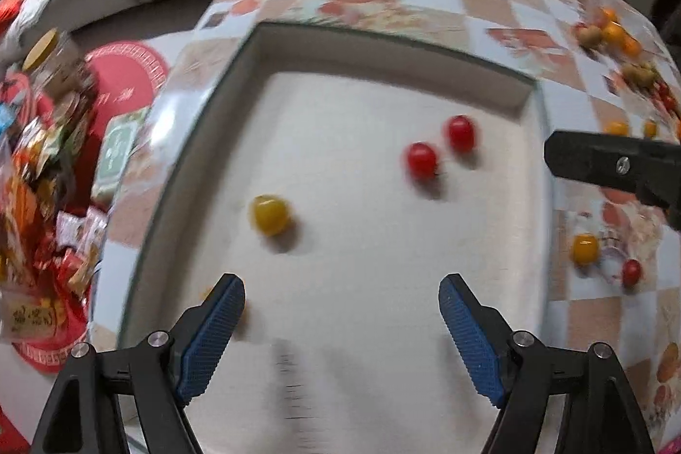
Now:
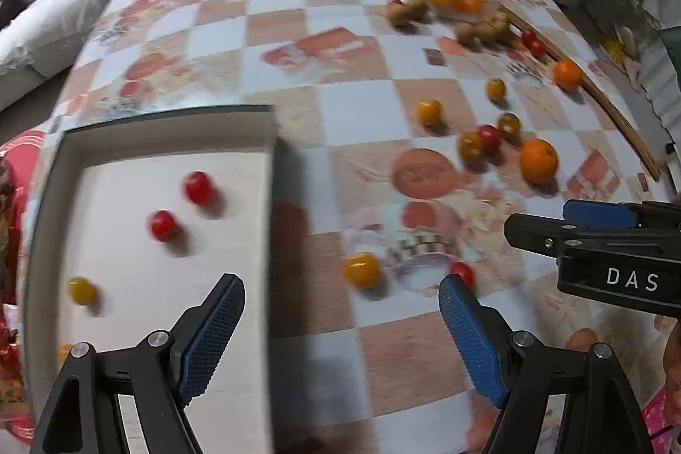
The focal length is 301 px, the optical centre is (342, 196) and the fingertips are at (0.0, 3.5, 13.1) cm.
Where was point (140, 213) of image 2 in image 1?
[373, 140]
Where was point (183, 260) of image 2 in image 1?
[438, 205]
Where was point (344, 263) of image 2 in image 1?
[575, 239]
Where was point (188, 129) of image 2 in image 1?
[429, 69]
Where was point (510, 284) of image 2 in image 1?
[649, 288]
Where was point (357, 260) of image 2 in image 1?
[586, 238]
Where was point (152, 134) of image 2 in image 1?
[381, 59]
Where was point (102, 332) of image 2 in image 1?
[292, 275]
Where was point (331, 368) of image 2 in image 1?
[549, 336]
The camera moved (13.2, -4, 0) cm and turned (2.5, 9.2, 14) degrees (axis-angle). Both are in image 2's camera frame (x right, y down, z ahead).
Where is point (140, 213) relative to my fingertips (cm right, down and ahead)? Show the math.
In image 1: (373, 140)
Lens distortion: too large to triangulate
Depth ≈ 18.8 cm
Right of the camera ≈ -15.1 cm
Down from the camera ≈ 1.3 cm
Offset = (right, down, depth) - fingertips = (-15.1, 1.3, 18.8) - (0.0, 3.5, 13.1) = (-15.1, -2.2, 5.7) cm
Is that point where the fingertips would close? no
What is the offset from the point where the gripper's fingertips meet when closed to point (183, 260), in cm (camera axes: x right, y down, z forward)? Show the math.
In image 1: (438, 205)
Lens distortion: too large to triangulate
Depth ≈ 17.7 cm
Right of the camera ≈ -10.6 cm
Down from the camera ≈ 4.2 cm
Offset = (right, down, depth) - fingertips = (-10.6, 4.2, 17.7) - (0.0, 3.5, 13.1) = (-10.6, 0.7, 4.6) cm
Is that point where the fingertips would close? no
